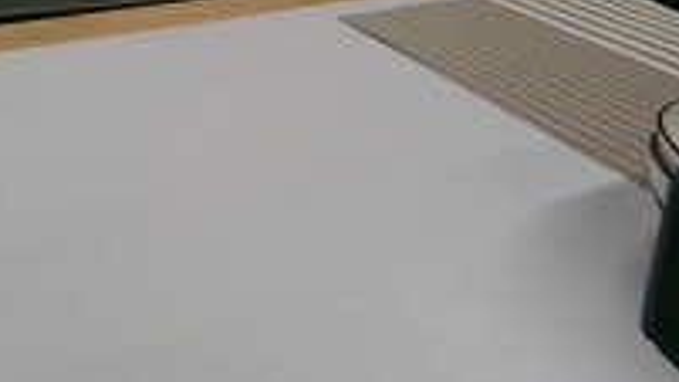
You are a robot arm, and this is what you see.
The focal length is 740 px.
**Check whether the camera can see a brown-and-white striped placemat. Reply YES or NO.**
YES.

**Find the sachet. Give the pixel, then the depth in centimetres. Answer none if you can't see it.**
none

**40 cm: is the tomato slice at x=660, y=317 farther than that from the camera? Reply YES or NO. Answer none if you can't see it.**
none

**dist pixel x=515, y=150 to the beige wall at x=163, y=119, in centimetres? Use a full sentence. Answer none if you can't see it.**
none

